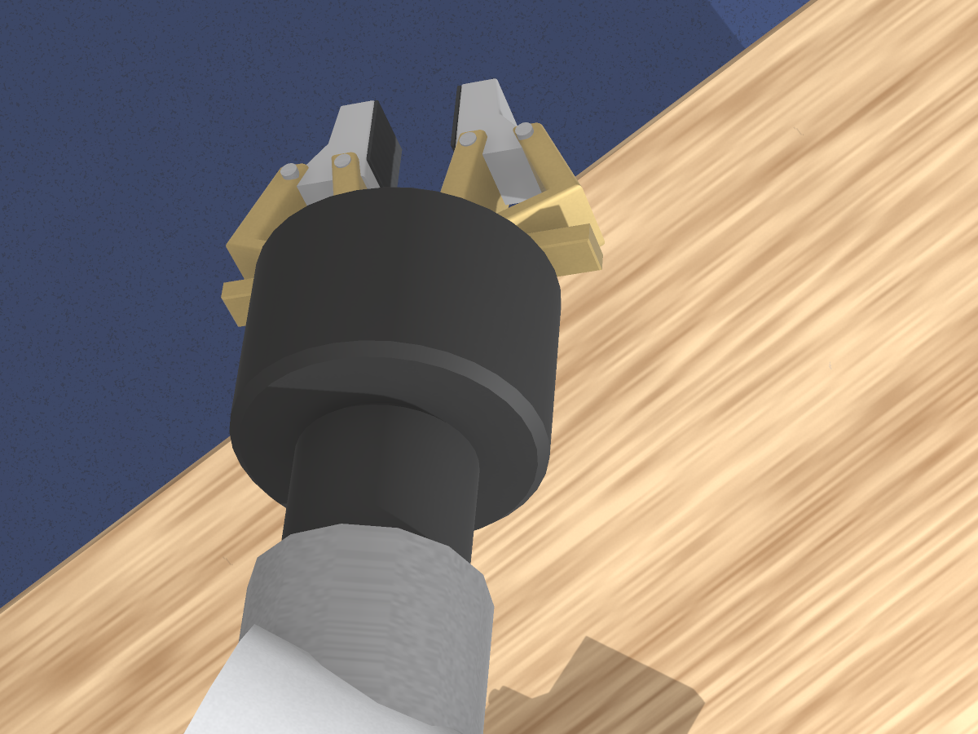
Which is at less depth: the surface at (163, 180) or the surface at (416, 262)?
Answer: The surface at (416, 262)
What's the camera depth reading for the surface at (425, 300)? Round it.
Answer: 0.65 m
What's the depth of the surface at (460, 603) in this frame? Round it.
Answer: 0.62 m
